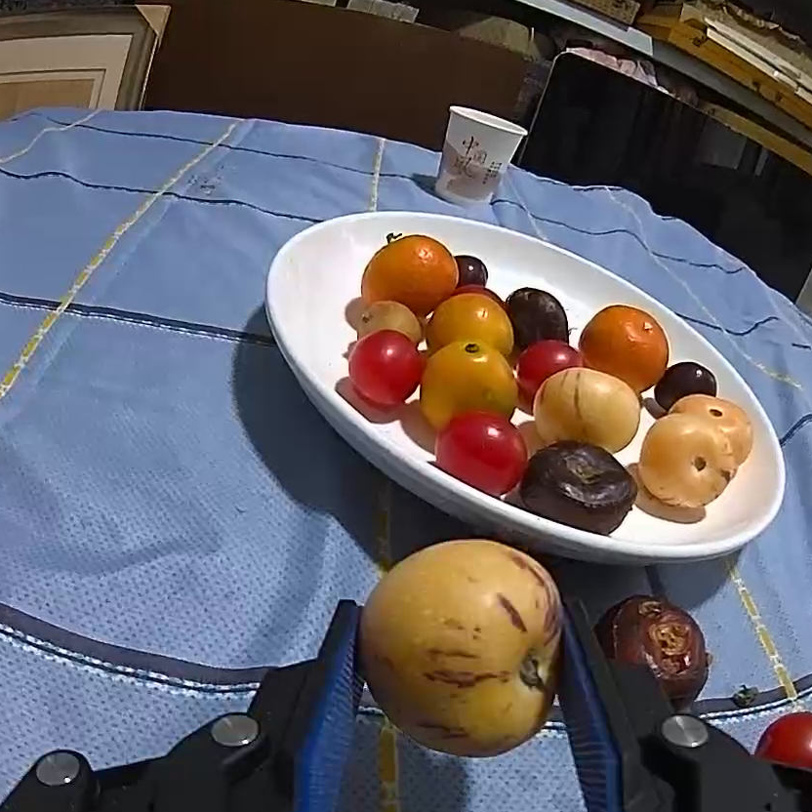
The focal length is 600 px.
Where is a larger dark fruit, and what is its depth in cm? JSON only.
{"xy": [576, 485], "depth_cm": 19.9}
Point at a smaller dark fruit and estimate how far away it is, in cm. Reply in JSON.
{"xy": [685, 380], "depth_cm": 28.8}
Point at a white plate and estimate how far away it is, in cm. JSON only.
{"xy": [316, 274], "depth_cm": 26.3}
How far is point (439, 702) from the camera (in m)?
0.095
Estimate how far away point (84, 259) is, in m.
0.262
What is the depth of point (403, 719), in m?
0.101
